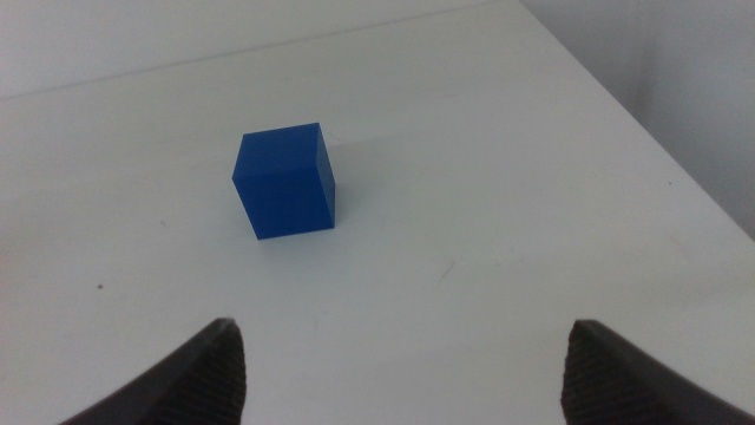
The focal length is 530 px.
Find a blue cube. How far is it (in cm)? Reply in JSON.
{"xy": [283, 183], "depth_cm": 31.6}
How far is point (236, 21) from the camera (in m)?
0.592
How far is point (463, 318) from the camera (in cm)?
27.5
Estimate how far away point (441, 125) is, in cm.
42.3
